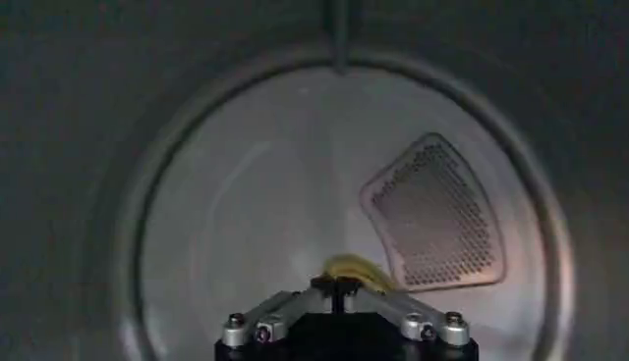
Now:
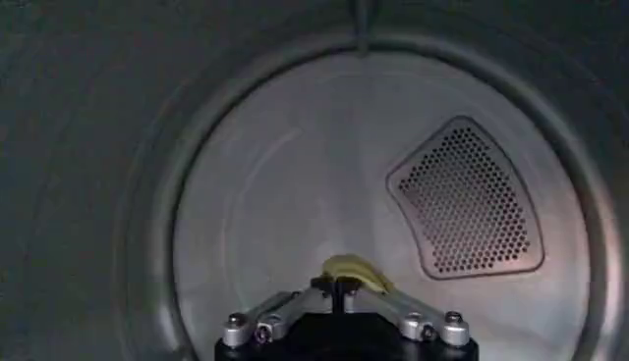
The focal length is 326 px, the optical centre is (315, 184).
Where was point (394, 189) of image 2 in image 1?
[367, 203]
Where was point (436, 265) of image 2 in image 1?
[406, 278]
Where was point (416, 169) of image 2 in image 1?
[388, 183]
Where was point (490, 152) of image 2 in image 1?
[458, 169]
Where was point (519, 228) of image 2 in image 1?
[484, 242]
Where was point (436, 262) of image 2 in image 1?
[406, 275]
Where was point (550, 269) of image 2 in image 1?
[512, 282]
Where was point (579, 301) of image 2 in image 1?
[536, 313]
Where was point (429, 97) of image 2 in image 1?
[403, 115]
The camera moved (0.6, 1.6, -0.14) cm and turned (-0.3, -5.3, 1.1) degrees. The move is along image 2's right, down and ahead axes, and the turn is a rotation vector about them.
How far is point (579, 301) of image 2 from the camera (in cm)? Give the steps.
In image 1: (536, 313)
Lens distortion: small
Corrected for the turn = (536, 313) rotated by (0.3, 5.3, -1.1) degrees = (585, 315)
Disparity in y = 315 - 301 = 14 px
Pixels from centre = 315 - 184 = 131 px
Depth = (focal length * move down - pixels from centre * move ahead) / disparity = (326 * 1.6 - 131 * (-0.14)) / 14 = (521.6 - (-18.34)) / 14 = 539.94 / 14 = 38.6 cm
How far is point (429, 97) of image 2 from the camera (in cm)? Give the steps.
In image 1: (403, 115)
Lens distortion: small
Corrected for the turn = (403, 115) rotated by (0.3, 5.3, -1.1) degrees = (435, 109)
Disparity in y = 109 - 97 = 12 px
Pixels from centre = 109 - 184 = -75 px
Depth = (focal length * move down - pixels from centre * move ahead) / disparity = (326 * 1.6 - (-75) * (-0.14)) / 12 = (521.6 - 10.5) / 12 = 511.1 / 12 = 42.6 cm
